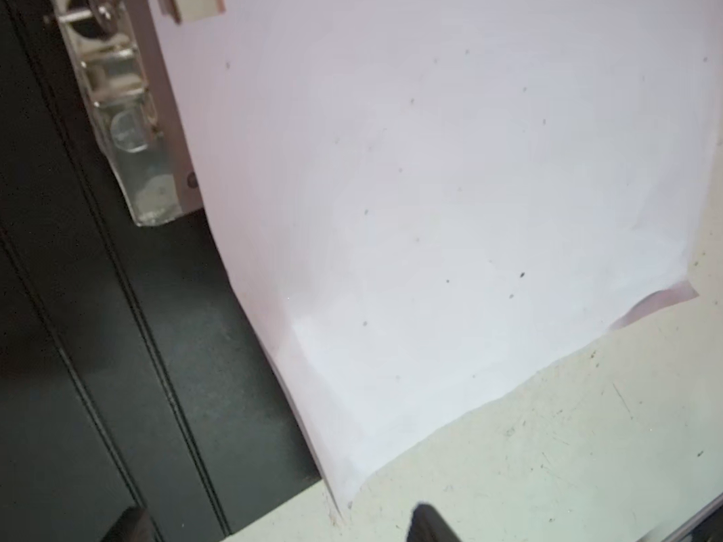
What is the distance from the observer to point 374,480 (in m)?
0.185

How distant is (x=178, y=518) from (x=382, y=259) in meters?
0.101

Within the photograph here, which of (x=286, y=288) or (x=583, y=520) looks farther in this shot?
(x=583, y=520)

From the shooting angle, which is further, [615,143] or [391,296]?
[615,143]

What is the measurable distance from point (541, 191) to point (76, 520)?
0.588ft

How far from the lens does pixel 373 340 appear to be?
0.153m

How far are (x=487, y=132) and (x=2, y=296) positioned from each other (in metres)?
0.140

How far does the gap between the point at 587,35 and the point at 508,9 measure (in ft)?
0.121

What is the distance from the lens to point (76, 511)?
0.114m

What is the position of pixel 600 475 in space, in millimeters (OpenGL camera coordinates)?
(135, -113, -298)

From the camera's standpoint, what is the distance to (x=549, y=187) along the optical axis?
17.5 centimetres

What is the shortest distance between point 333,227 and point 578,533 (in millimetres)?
279

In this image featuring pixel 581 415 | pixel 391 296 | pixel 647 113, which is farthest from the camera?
pixel 581 415

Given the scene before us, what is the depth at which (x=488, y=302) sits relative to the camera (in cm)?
17.8

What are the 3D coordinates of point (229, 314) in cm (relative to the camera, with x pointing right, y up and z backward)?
(-3.8, -1.1, -12.3)

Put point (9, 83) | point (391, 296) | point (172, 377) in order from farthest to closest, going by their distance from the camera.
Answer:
point (391, 296) > point (172, 377) > point (9, 83)

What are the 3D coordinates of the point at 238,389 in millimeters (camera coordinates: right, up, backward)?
(-38, -34, -132)

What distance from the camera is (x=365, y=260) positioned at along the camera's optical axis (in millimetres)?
140

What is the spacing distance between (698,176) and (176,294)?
0.758 feet

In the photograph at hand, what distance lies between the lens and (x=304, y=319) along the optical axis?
13.6cm

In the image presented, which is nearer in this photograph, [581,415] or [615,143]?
[615,143]

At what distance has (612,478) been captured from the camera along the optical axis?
12.18 inches

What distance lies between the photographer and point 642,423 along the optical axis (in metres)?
0.305
